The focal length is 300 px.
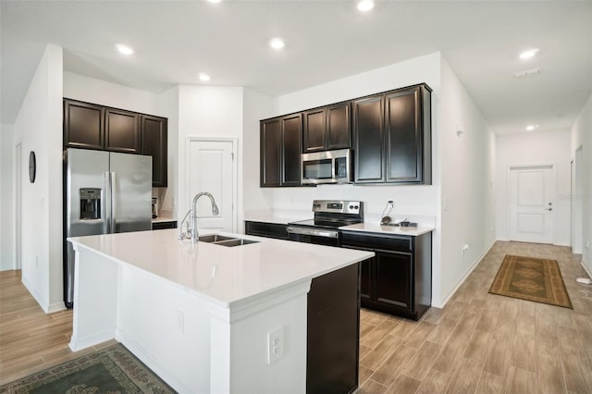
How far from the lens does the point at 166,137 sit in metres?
4.48

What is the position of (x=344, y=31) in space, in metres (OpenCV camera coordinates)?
(0.46, -1.57, 2.88)

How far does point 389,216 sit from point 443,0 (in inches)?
85.5

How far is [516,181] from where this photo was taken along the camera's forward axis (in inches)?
298

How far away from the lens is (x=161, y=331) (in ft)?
6.74

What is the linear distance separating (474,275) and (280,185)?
128 inches

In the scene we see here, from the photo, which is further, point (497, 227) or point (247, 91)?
point (497, 227)

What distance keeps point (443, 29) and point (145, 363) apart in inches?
147

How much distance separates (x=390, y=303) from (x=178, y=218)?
9.79 feet

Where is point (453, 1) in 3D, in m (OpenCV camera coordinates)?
(1.25, -1.56, 2.41)

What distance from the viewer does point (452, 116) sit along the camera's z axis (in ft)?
12.3

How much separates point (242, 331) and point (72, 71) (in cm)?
437

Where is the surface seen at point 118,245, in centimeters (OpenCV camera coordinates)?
(-119, 33, 203)

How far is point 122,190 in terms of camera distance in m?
3.59

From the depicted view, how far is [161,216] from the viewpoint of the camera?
15.3 ft

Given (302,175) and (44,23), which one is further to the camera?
(302,175)

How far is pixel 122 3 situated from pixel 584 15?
3.89 meters

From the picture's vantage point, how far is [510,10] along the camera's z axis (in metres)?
2.54

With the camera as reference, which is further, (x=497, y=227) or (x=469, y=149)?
(x=497, y=227)

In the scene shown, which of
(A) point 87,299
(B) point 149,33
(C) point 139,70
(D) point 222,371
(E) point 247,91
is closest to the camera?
(D) point 222,371

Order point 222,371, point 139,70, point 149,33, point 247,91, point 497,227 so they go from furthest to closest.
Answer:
point 497,227
point 247,91
point 139,70
point 149,33
point 222,371

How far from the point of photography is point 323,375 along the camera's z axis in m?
1.64

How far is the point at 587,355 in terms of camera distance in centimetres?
234
